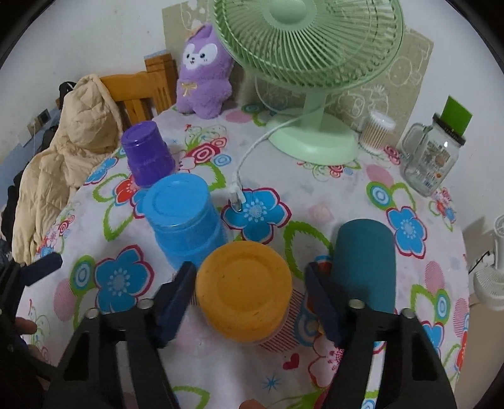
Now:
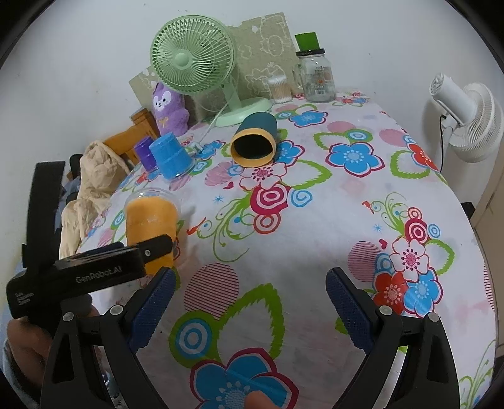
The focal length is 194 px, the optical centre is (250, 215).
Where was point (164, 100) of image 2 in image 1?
[202, 55]
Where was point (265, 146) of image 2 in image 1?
hidden
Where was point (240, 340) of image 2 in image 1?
out of view
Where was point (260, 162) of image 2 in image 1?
hidden
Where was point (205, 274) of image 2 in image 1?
out of view
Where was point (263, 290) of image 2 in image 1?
out of view
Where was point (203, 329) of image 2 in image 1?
out of view
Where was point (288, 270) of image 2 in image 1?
out of view
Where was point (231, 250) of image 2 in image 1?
out of view
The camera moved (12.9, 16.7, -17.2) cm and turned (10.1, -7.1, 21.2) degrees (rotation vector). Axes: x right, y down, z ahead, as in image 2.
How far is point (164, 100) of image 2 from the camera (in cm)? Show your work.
In image 1: (202, 55)
Lens distortion: too large to triangulate
Depth by eye ≈ 50.3 cm
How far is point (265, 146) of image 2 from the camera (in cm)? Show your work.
In image 1: hidden, so can't triangulate
Depth by eye ≈ 29.9 cm
